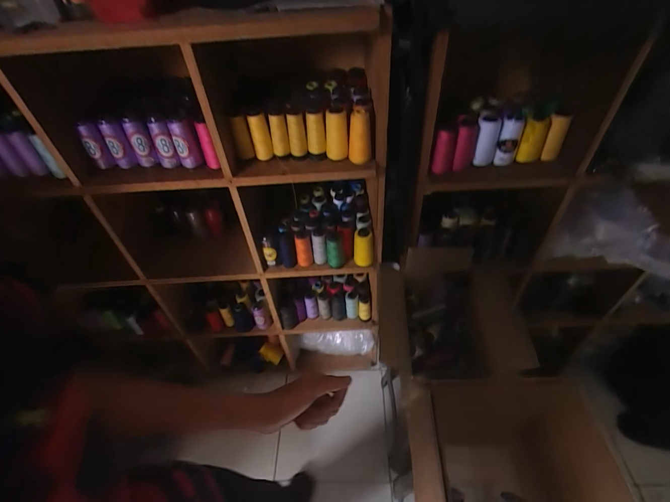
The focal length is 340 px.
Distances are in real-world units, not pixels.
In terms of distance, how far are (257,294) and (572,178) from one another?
95.0cm

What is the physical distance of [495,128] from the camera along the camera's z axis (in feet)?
2.406

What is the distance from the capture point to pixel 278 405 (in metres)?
0.401

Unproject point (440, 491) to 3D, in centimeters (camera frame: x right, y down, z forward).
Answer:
(16.6, 38.0, 53.8)

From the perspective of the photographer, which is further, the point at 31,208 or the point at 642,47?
the point at 31,208

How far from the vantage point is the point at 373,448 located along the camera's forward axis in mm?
1207

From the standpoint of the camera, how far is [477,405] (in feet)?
2.661

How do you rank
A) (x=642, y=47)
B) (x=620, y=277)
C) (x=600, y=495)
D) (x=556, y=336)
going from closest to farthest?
(x=642, y=47) → (x=600, y=495) → (x=620, y=277) → (x=556, y=336)

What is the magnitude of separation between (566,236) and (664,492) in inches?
36.54

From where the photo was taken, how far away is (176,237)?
3.318ft

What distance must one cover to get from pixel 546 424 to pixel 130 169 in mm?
1116

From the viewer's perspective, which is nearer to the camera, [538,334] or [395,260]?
[395,260]

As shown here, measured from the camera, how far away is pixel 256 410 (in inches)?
15.69

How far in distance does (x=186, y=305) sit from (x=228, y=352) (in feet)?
1.272

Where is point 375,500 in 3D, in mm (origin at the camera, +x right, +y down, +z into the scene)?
(132, 827, 1128)

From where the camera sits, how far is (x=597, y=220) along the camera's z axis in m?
0.945

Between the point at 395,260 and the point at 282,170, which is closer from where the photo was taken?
the point at 282,170

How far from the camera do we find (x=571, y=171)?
2.453 feet

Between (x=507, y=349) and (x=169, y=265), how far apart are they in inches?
36.46

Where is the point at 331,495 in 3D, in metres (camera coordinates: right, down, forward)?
(-0.011, 0.825, 1.150)

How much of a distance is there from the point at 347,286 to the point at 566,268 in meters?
0.655

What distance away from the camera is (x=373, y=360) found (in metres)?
1.434

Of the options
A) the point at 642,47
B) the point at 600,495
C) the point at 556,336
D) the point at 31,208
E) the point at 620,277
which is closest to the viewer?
the point at 642,47
